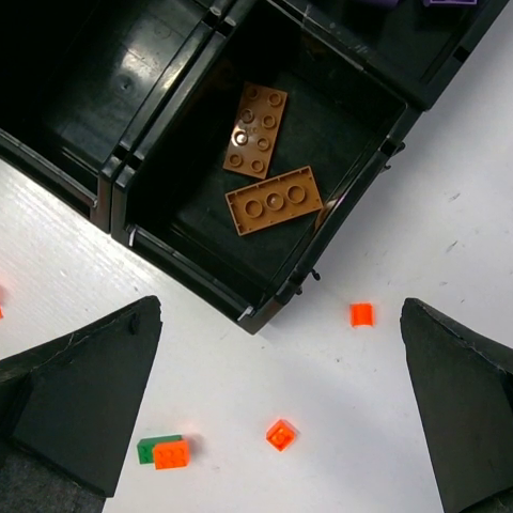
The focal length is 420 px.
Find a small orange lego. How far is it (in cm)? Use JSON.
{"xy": [281, 435], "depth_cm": 32.0}
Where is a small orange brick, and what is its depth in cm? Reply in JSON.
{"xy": [170, 454], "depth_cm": 30.9}
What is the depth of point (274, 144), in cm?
29.9
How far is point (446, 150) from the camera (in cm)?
31.1
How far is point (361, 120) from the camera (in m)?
0.30
